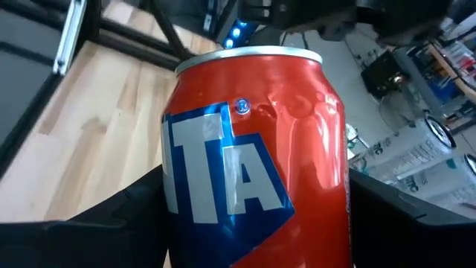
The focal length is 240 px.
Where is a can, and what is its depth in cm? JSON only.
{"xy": [253, 120], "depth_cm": 6.6}
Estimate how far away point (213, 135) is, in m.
0.068
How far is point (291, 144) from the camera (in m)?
0.067
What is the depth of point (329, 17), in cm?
16.5
